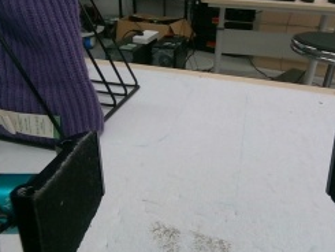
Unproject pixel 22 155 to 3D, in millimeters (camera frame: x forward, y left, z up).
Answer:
(264, 126, -26)

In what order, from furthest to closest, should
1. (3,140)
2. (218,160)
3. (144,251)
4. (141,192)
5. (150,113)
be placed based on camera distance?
(150,113), (3,140), (218,160), (141,192), (144,251)

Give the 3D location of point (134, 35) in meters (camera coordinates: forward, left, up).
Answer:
(1.778, 0.189, 0.534)

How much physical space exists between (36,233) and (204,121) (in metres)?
0.270

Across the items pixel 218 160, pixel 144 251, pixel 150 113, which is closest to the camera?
pixel 144 251

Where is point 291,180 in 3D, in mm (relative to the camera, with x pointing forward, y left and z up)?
(238, -103, -45)

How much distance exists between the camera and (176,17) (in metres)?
3.139

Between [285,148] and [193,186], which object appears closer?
[193,186]

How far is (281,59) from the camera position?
245.8 centimetres

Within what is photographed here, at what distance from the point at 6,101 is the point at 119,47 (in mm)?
1457

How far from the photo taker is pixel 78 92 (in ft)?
0.832

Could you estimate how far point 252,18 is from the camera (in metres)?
2.483

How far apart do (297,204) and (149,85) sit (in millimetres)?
259

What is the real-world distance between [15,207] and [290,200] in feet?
0.661

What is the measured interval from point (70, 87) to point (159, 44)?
158.8 cm

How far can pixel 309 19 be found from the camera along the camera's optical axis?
2163 millimetres

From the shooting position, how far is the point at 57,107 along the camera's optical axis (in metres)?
0.258

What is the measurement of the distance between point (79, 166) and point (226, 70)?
244.0cm

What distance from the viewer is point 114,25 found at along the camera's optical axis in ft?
10.445

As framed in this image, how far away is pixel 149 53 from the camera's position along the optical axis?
1.766 m

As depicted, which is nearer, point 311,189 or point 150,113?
point 311,189

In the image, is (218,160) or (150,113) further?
(150,113)

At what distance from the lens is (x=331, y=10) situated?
1257 millimetres
